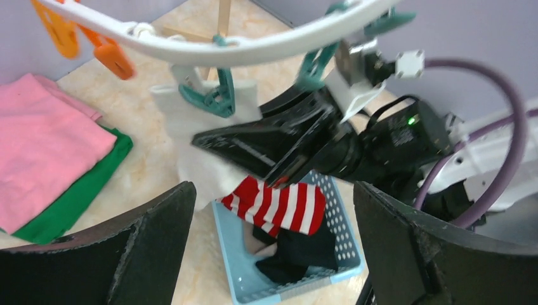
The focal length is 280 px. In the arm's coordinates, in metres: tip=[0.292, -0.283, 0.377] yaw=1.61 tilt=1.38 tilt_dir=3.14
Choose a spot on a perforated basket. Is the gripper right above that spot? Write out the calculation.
Perforated basket: pixel (252, 290)
Going straight down, the gripper lands at: (232, 266)
Offset right in the picture ~ 0.035 m
Offset up in the picture ~ -0.036 m
Picture right, in the arm's axes = (cos(yaw), sin(yaw)) = (cos(1.61), sin(1.61)) = (-0.039, 0.999)
Picture up, in the arm's axes = (-sin(yaw), cos(yaw)) = (-0.999, -0.039)
Move = offset right * picture right + offset up * picture up = 0.035 * (-0.039, 0.999) + (-0.036) * (-0.999, -0.039) = (0.035, 0.036) m
New position = tip + move = (0.292, -0.283) + (0.035, 0.036) = (0.327, -0.247) m
Length of the move = sqrt(0.035**2 + 0.036**2) = 0.050 m
Lined up (within 0.02 m)? 0.050 >= 0.02, so no
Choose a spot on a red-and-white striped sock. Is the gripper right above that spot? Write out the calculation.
Red-and-white striped sock: pixel (288, 208)
Going straight down, the gripper lands at: (232, 266)
Offset right in the picture ~ 0.078 m
Offset up in the picture ~ 0.080 m
Picture right, in the arm's axes = (cos(yaw), sin(yaw)) = (cos(1.61), sin(1.61)) = (-0.039, 0.999)
Picture up, in the arm's axes = (-sin(yaw), cos(yaw)) = (-0.999, -0.039)
Move = offset right * picture right + offset up * picture up = 0.078 * (-0.039, 0.999) + 0.080 * (-0.999, -0.039) = (-0.083, 0.075) m
New position = tip + move = (0.292, -0.283) + (-0.083, 0.075) = (0.209, -0.208) m
Length of the move = sqrt((-0.083)**2 + 0.075**2) = 0.112 m
Lined up (within 0.02 m)? 0.112 >= 0.02, so no
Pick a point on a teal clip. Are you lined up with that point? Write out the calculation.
Teal clip: pixel (217, 101)
Going straight down, the gripper lands at: (232, 266)
Offset right in the picture ~ -0.037 m
Offset up in the picture ~ 0.082 m
Picture right, in the arm's axes = (cos(yaw), sin(yaw)) = (cos(1.61), sin(1.61)) = (-0.039, 0.999)
Picture up, in the arm's axes = (-sin(yaw), cos(yaw)) = (-0.999, -0.039)
Move = offset right * picture right + offset up * picture up = -0.037 * (-0.039, 0.999) + 0.082 * (-0.999, -0.039) = (-0.080, -0.040) m
New position = tip + move = (0.292, -0.283) + (-0.080, -0.040) = (0.212, -0.323) m
Length of the move = sqrt((-0.080)**2 + (-0.040)**2) = 0.089 m
Lined up (within 0.02 m)? 0.089 >= 0.02, so no
